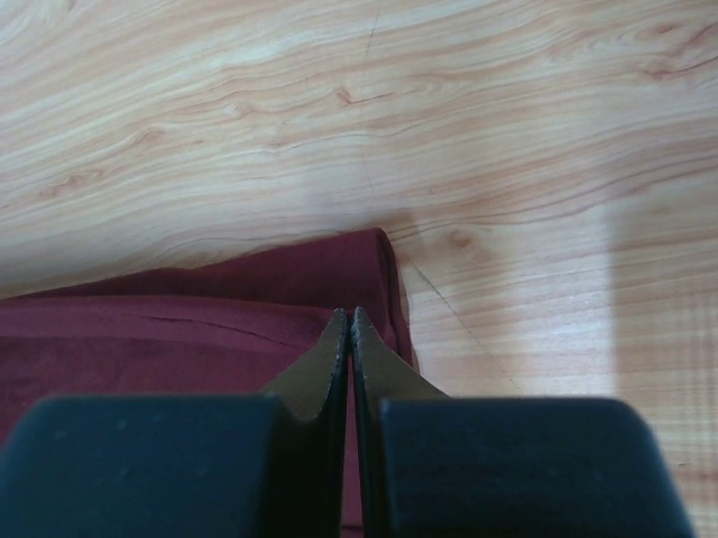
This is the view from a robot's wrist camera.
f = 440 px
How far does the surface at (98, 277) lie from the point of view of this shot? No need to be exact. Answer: It's roughly 26 centimeters from the lens.
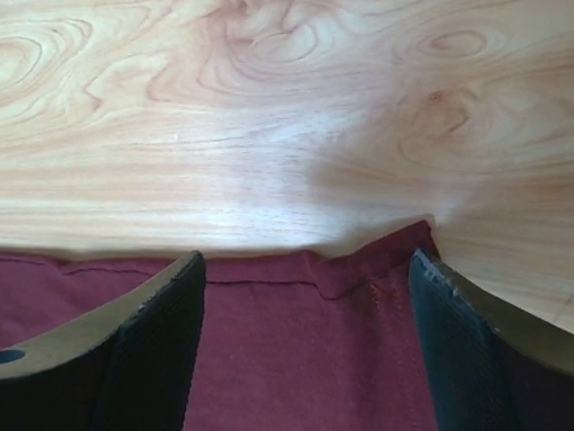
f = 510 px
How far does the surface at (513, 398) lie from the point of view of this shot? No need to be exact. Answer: It's roughly 8 centimeters from the lens.
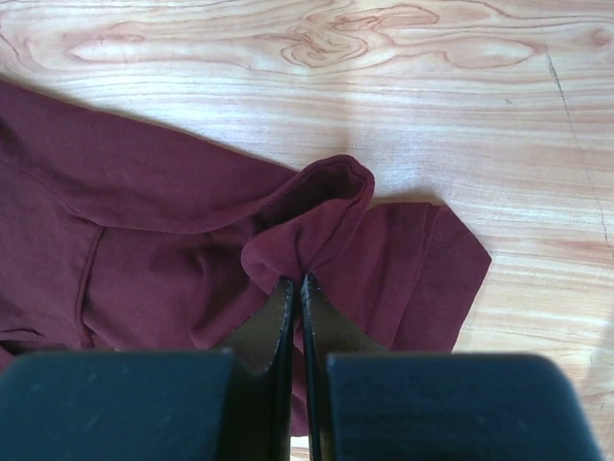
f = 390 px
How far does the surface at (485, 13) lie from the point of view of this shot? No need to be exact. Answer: It's roughly 20 centimeters from the lens.
